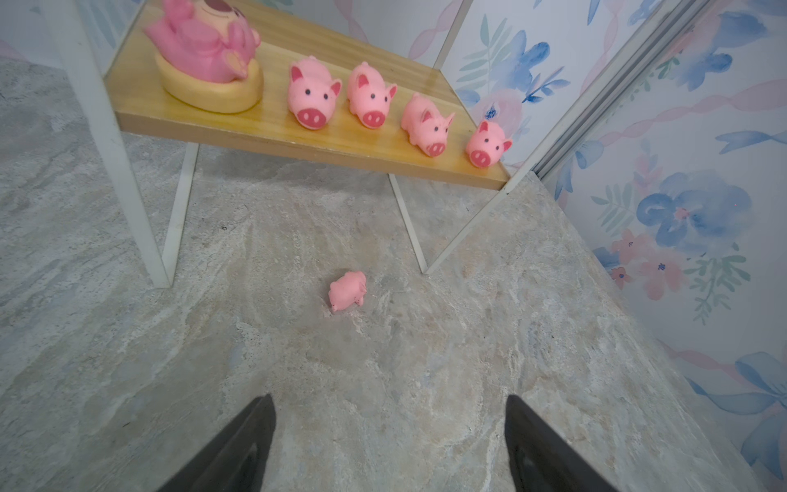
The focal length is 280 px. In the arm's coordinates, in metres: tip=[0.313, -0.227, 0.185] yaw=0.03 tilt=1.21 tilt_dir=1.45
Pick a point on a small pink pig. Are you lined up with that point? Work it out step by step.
Small pink pig: at (312, 93)
Where the gripper would land, going straight down: (307, 461)
Offset right in the image ~ -0.055 m
Offset up in the image ~ 0.156 m
Image right, in the arm's axes = (cos(yaw), sin(yaw)) = (cos(0.03), sin(0.03)) = (1.000, 0.030)
Image up, in the arm's axes = (-sin(yaw), cos(yaw)) = (-0.030, 1.000)
Move = offset right * image right + offset up * image up = -0.055 * (1.000, 0.030) + 0.156 * (-0.030, 1.000) = (-0.060, 0.154) m
Goal = tip + move = (0.313, -0.227) + (-0.060, 0.154) = (0.253, -0.073) m
Length of the move = sqrt((-0.060)**2 + 0.154**2) = 0.165 m
Lined up (within 0.02 m)? 0.165 >= 0.02, so no
